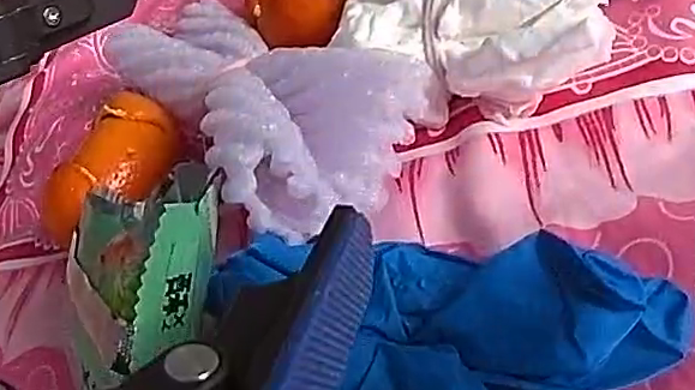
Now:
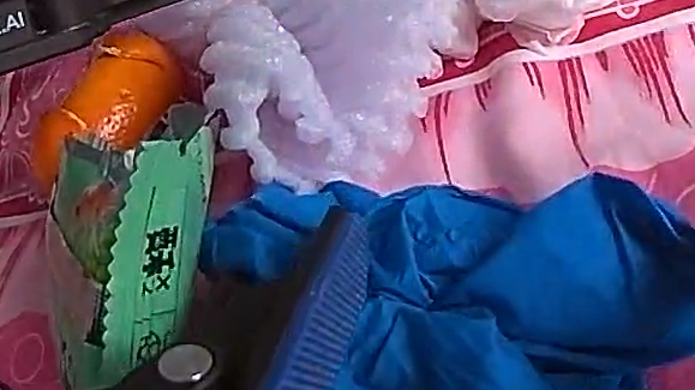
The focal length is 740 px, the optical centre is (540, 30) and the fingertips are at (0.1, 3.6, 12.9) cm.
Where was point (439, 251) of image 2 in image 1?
[411, 296]
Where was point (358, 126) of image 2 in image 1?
[340, 185]
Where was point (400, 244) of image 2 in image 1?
[381, 287]
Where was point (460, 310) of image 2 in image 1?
[429, 345]
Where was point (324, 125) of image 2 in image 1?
[311, 183]
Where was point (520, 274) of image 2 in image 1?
[479, 315]
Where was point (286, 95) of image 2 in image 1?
[278, 156]
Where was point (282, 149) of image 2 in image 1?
[275, 203]
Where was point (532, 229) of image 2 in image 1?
[489, 279]
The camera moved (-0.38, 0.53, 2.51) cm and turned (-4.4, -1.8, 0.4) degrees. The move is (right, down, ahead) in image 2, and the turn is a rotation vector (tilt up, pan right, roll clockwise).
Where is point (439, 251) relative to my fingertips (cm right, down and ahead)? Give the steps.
In image 1: (411, 296)
Lens distortion: too large to triangulate
Estimated depth ≈ 12.2 cm
Right of the camera ≈ -1.7 cm
Down from the camera ≈ 3.8 cm
Offset = (right, down, depth) - fingertips = (-1.7, 3.8, 12.2) - (0.1, 3.6, 12.9) = (-1.8, 0.2, -0.7) cm
Is that point where the fingertips would close? yes
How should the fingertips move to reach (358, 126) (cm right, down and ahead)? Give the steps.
In image 1: (340, 185)
Lens distortion: too large to triangulate
Estimated depth ≈ 14.9 cm
Right of the camera ≈ -3.8 cm
Down from the camera ≈ 2.0 cm
Offset = (right, down, depth) - fingertips = (-3.8, 2.0, 14.9) - (0.1, 3.6, 12.9) = (-3.9, -1.6, 2.0) cm
Is that point where the fingertips would close? no
